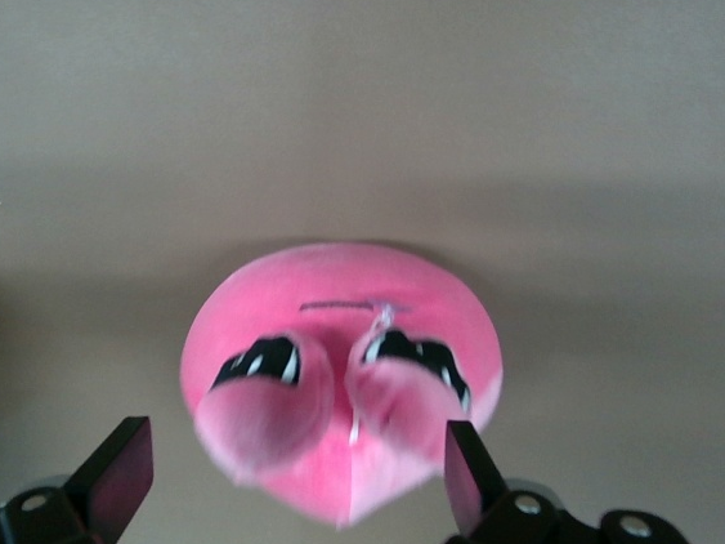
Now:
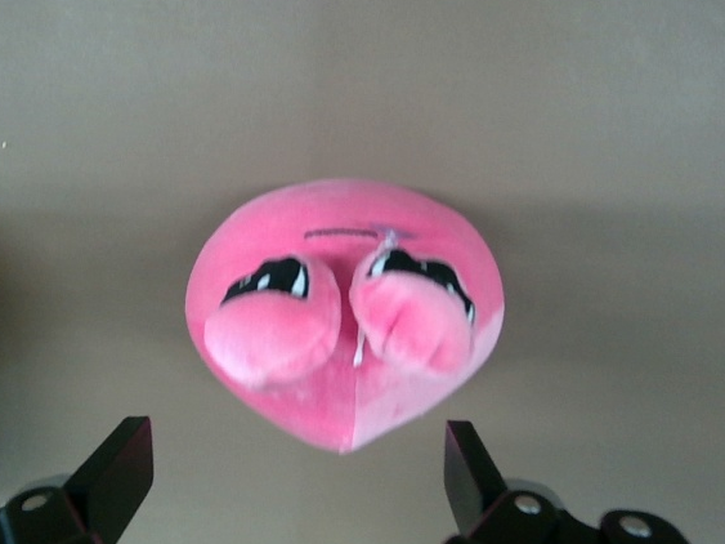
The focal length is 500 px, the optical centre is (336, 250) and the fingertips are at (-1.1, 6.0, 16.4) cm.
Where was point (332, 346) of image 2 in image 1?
[325, 430]
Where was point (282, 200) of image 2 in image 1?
[278, 268]
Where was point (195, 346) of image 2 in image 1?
[188, 414]
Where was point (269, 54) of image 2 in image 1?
[264, 118]
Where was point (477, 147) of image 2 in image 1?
[474, 205]
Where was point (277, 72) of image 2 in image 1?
[272, 135]
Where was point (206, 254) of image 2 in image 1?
[201, 321]
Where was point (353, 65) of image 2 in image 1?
[349, 127]
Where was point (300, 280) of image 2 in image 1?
[292, 364]
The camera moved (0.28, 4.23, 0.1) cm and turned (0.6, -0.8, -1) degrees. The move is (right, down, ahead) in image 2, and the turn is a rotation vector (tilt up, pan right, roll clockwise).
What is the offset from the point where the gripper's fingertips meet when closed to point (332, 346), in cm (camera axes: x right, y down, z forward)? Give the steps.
Match in image 1: (325, 430)
Lens distortion: small
With the camera's turn undone = (325, 430) rotated by (-0.6, 0.8, 1) degrees = (329, 436)
Disparity in y = 436 - 346 = 90 px
Pixels from centre = 436 - 250 = 186 px
Depth = (focal length × move down - pixels from centre × move ahead) / disparity = (500 × 4.23 - 186 × 0.1) / 90 = (2115 - 18.6) / 90 = 2096.4 / 90 = 23.3 cm
Right of the camera = (x - centre x) × depth / focal length = (332 - 336) × 23.3 / 500 = -0.2 cm
Down from the camera = (y - centre y) × depth / focal length = (346 - 250) × 23.3 / 500 = 4.5 cm
From the fingertips = (right, down, depth) - fingertips = (-0.2, 4.5, 23.3) - (-1.1, 6.0, 16.4) = (0.9, -1.5, 6.9) cm
Between the fingers? no
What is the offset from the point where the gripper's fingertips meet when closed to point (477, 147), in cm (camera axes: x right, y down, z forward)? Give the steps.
Match in image 1: (474, 205)
Lens distortion: small
With the camera's turn undone = (474, 205) rotated by (-0.6, 0.8, 1) degrees = (482, 213)
Disparity in y = 213 - 147 = 66 px
Pixels from centre = 213 - 250 = -37 px
Depth = (focal length × move down - pixels from centre × move ahead) / disparity = (500 × 4.23 - (-37) × 0.1) / 66 = (2115 - (-3.7)) / 66 = 2118.7 / 66 = 32.1 cm
Right of the camera = (x - centre x) × depth / focal length = (477 - 336) × 32.1 / 500 = 9.1 cm
Down from the camera = (y - centre y) × depth / focal length = (147 - 250) × 32.1 / 500 = -6.6 cm
From the fingertips = (right, down, depth) - fingertips = (9.1, -6.6, 32.1) - (-1.1, 6.0, 16.4) = (10.2, -12.6, 15.7) cm
Between the fingers? no
